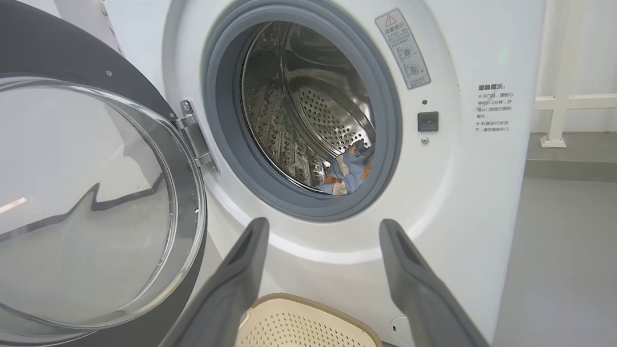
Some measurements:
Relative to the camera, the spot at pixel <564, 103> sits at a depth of 81.8 cm.
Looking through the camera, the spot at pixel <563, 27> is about 75.0 cm away.
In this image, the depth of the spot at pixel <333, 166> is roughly 56.0 cm.
